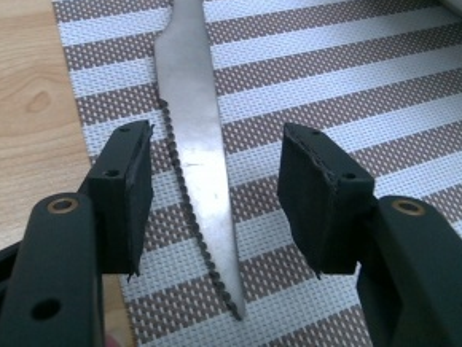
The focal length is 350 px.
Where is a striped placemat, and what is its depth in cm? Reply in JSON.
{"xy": [368, 109], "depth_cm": 13.3}
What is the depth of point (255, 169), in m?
0.12
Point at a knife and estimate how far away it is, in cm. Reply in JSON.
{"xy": [196, 132], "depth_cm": 11.8}
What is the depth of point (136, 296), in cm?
9.6
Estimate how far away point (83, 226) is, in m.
0.06
